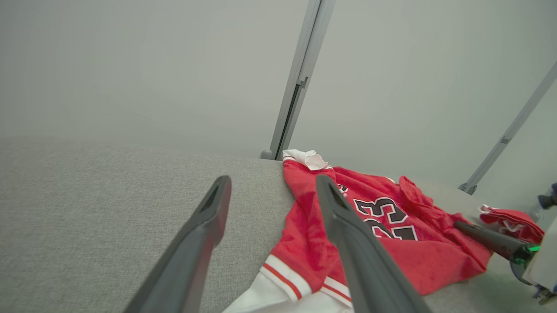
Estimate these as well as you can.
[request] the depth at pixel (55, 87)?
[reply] Approximately 531 millimetres
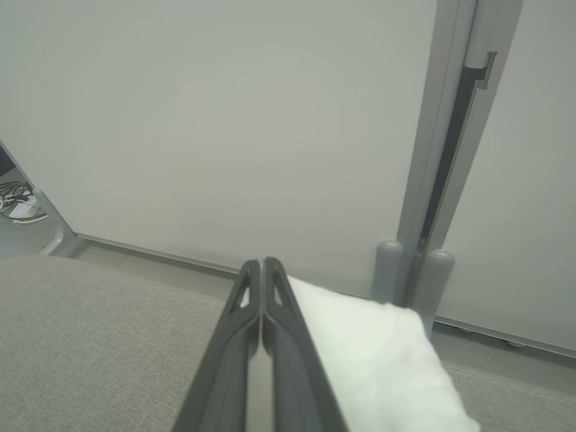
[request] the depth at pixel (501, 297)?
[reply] Approximately 474 millimetres
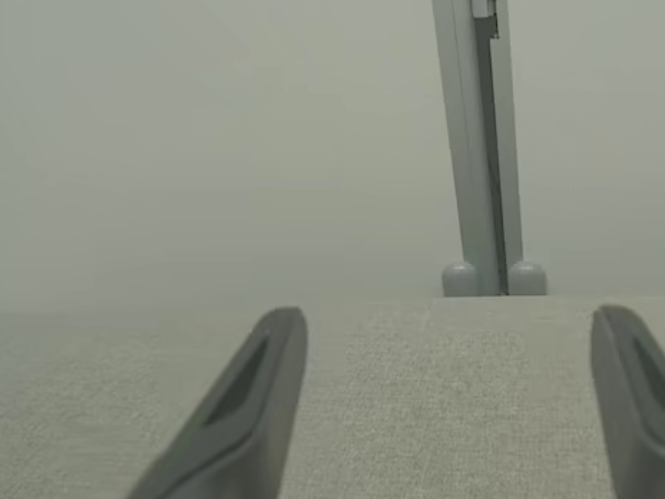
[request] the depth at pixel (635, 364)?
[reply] Approximately 89 millimetres
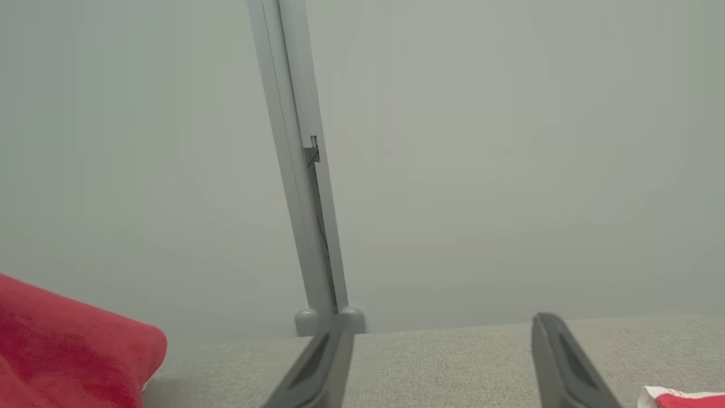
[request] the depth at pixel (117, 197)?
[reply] Approximately 707 millimetres
